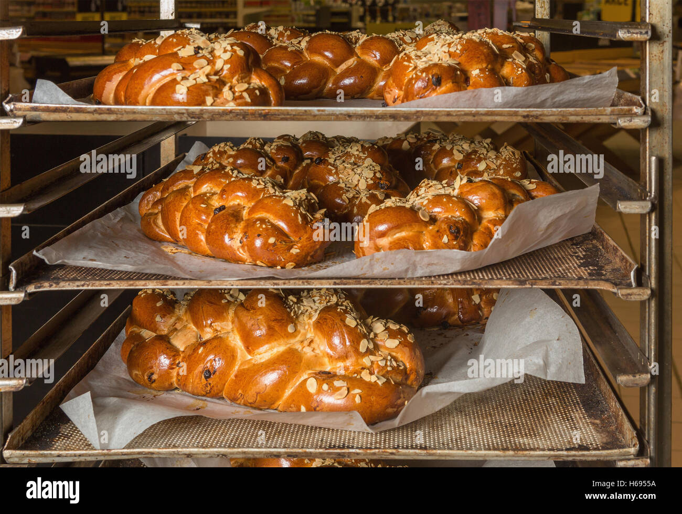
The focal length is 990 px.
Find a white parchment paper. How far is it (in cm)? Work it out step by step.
Pixel: (461, 100)
Endpoints: (32, 100), (613, 92)
Size in the image = √((613 - 32)² + (100 - 92)²) = 581 px
True size ≈ 42.3 cm
Distance = focal length × true size / size in the image = 990 × 42.3 / 581 = 72.1 cm
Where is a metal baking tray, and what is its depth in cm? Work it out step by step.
Pixel: (520, 270)
Endpoints: (19, 261), (635, 270)
Size in the image = √((635 - 19)² + (270 - 261)²) = 616 px
True size ≈ 45.6 cm
Distance = focal length × true size / size in the image = 990 × 45.6 / 616 = 73.3 cm
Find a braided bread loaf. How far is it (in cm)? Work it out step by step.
Pixel: (274, 350)
Endpoints: (127, 332), (423, 369)
Size in the image = √((423 - 127)² + (369 - 332)²) = 298 px
True size ≈ 23.8 cm
Distance = focal length × true size / size in the image = 990 × 23.8 / 298 = 79.1 cm
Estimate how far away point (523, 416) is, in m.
0.79
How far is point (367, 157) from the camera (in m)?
0.91
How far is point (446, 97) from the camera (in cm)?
72.9
